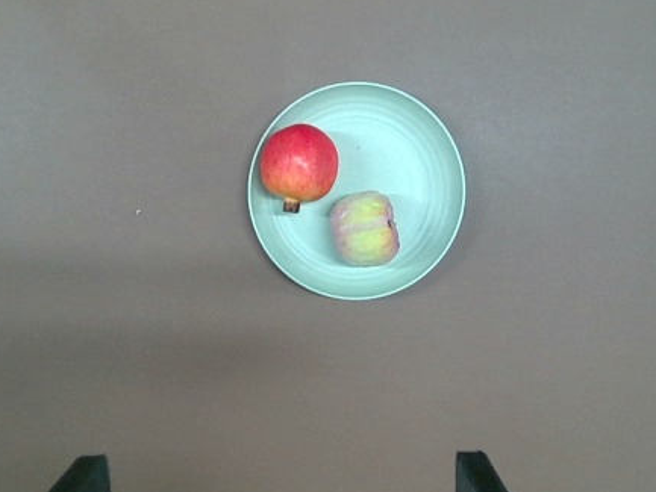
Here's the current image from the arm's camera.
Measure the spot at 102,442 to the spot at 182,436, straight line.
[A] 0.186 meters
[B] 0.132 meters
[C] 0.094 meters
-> C
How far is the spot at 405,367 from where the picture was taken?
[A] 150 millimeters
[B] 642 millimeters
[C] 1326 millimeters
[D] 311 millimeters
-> B
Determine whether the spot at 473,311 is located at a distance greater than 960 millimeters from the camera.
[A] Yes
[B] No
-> B
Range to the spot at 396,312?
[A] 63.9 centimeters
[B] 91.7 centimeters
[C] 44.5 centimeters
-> A
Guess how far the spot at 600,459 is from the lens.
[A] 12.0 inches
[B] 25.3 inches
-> B
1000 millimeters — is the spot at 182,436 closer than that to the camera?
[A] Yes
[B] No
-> A
